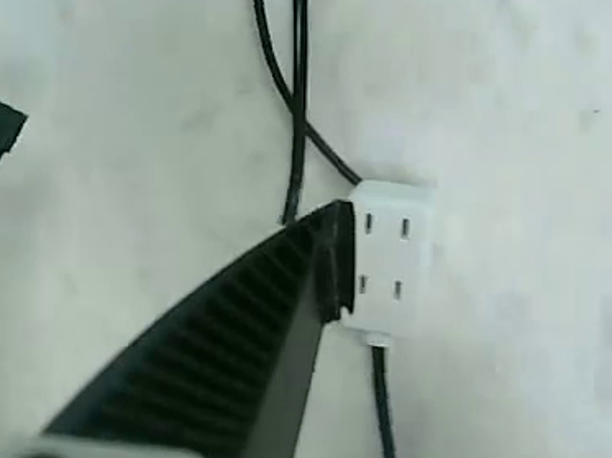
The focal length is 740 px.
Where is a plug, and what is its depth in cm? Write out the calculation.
Pixel: (392, 210)
Edge pixels: (386, 346), (392, 185)
Apparent size = √((392 - 386)² + (346 - 185)²) = 161 px
Actual size ≈ 6.0 cm
Depth = focal length · actual size / apparent size = 740 · 6.0 / 161 = 27.6 cm
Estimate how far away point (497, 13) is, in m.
0.248
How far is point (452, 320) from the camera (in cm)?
26.3
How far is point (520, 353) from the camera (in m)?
0.257
